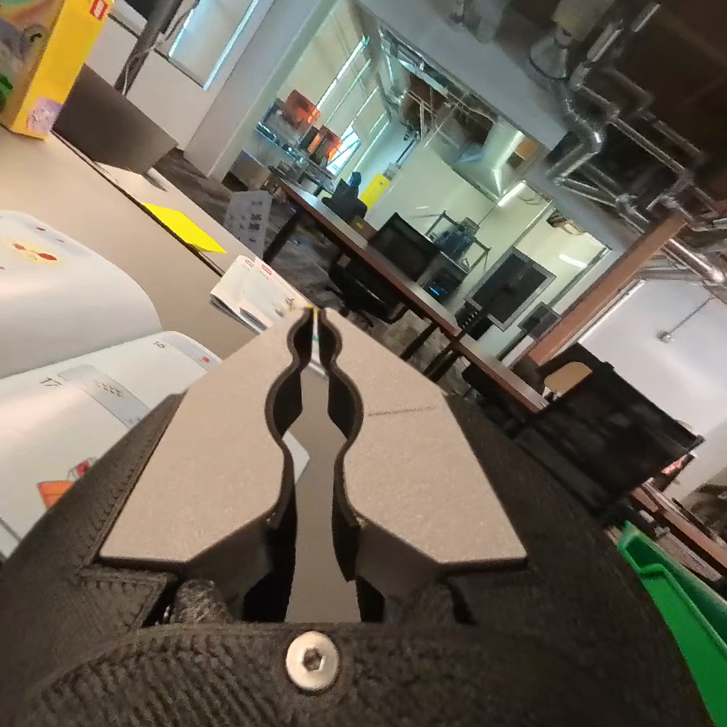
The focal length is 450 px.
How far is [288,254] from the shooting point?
14.951 feet

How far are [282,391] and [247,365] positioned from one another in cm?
1.2

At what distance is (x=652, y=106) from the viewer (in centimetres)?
428.7

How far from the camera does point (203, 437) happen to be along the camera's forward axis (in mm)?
83

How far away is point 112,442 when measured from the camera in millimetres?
170

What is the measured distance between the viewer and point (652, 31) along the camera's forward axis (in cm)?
357.0

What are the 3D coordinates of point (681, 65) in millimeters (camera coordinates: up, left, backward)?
(2347, -2435, -3722)

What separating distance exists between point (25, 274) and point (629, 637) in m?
0.255

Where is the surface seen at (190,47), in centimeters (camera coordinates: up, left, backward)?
(305.9, 170.5, -405.3)

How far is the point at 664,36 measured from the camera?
3.557 m

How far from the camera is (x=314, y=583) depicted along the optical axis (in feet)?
0.673

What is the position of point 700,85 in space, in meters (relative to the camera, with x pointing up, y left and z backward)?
(2.227, -2.628, -3.812)

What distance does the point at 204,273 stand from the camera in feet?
1.345

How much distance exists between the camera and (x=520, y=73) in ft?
14.711

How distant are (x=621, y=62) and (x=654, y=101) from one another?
483mm
